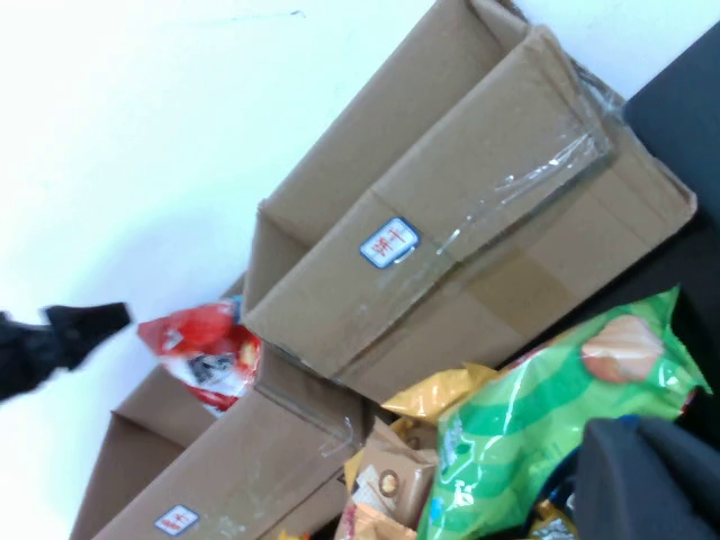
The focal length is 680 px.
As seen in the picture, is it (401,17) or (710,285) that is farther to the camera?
(401,17)

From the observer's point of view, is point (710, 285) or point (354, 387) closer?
point (710, 285)

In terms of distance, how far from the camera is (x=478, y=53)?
57.3cm

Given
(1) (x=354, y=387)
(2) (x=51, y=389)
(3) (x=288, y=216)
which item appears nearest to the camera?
(1) (x=354, y=387)

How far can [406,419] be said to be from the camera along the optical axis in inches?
19.38

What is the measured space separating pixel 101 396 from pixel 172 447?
10.0cm

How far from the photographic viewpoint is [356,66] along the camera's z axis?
603 millimetres

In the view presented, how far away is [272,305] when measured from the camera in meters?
0.487

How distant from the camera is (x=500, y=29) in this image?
48.2cm

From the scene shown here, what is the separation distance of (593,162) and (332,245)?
174 millimetres

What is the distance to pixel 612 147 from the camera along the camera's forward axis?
424 mm

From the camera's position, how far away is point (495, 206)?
1.431 feet

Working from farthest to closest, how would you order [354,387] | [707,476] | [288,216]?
[288,216] > [354,387] > [707,476]

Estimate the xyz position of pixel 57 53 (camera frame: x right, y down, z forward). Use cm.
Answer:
(-25.3, -19.6, 58.0)

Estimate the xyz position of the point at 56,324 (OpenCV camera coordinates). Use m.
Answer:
(-0.245, 0.032, 0.561)

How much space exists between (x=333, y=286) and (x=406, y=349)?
0.271ft

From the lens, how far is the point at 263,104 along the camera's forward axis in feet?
2.017

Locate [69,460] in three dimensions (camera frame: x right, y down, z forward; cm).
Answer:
(-35.3, 21.4, 84.2)

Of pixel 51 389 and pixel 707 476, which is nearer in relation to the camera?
pixel 707 476

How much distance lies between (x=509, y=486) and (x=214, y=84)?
42.4cm

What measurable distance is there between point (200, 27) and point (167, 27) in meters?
0.028

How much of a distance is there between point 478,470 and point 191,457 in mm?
255

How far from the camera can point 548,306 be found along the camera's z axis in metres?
0.500
